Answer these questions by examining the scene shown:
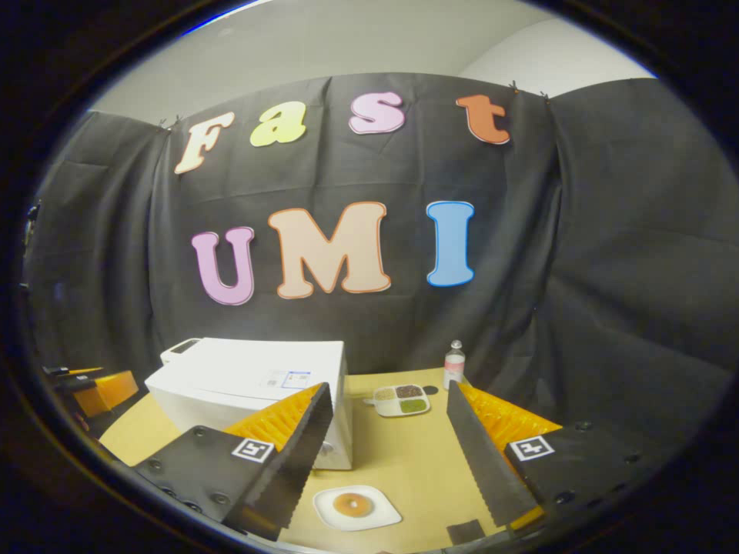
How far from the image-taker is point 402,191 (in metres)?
0.690

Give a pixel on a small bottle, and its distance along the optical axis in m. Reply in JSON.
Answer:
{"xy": [453, 363], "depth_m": 0.642}

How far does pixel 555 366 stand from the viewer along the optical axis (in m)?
0.651

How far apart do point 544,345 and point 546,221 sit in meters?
0.519

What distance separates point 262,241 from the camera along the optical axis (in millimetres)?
721

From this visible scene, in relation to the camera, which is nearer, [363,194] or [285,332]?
[363,194]

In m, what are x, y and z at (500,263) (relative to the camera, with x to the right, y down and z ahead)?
(0.423, -0.052, 0.718)

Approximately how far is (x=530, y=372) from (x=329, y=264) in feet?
2.924

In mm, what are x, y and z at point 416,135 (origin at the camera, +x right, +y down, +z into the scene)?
(139, -514, 659)

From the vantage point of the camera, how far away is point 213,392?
0.341 metres

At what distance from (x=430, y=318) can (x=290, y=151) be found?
2.535 feet

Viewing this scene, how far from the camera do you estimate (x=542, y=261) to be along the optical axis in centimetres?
70.5

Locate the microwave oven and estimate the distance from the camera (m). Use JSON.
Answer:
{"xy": [259, 392], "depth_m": 0.362}

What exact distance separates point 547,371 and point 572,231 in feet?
1.962

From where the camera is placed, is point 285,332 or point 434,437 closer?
point 434,437

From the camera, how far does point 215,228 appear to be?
0.710 metres

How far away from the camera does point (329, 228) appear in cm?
71.0

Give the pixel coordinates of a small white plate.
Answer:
[357,507]

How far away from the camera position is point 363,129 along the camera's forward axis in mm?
662

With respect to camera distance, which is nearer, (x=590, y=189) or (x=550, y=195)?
(x=590, y=189)
